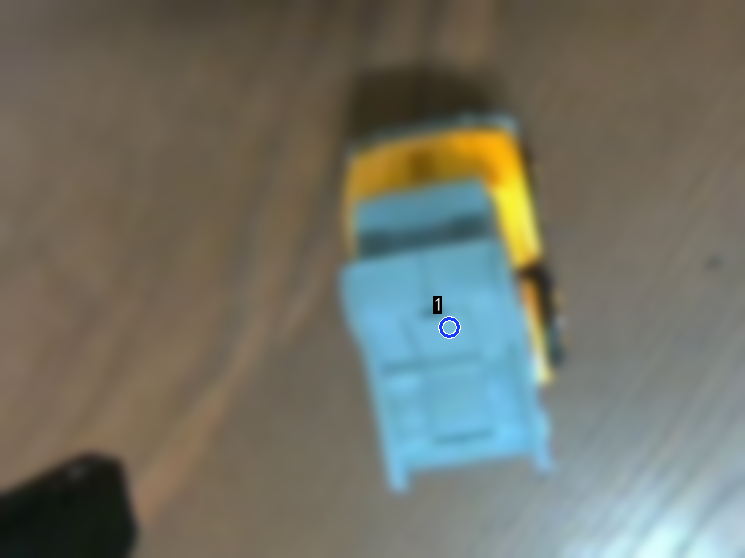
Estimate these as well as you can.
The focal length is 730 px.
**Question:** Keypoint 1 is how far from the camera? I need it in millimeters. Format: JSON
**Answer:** {"answer_mm": 190}

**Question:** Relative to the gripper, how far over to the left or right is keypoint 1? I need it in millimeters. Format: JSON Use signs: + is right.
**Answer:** {"right_mm": -4}

